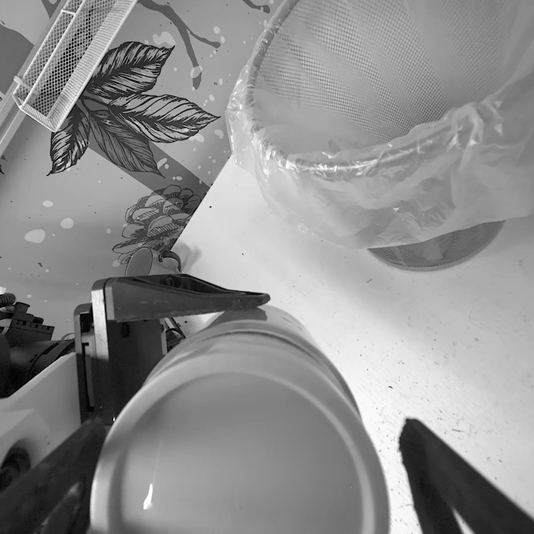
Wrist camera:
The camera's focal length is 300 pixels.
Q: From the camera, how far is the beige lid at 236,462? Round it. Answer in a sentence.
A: The z-distance from the camera to the beige lid at 236,462 is 8 cm.
